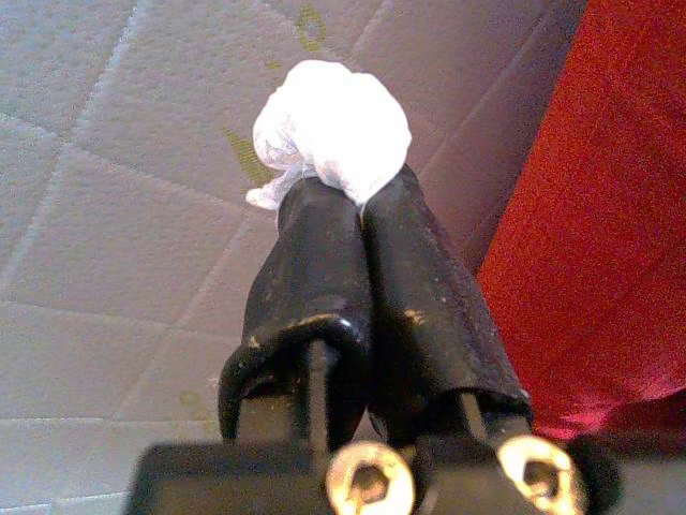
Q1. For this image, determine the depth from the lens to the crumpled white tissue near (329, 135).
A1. ~7.3 cm.

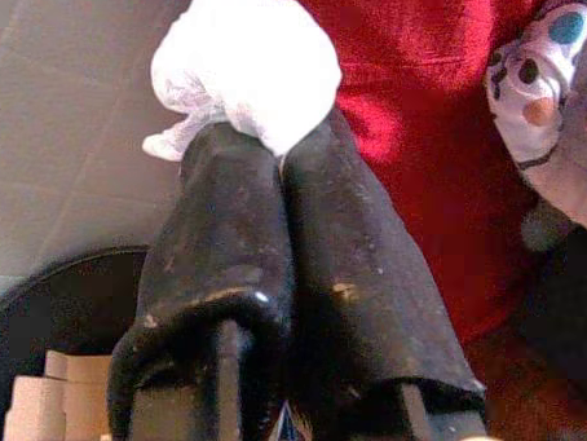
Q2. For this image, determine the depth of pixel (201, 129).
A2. ~7.9 cm.

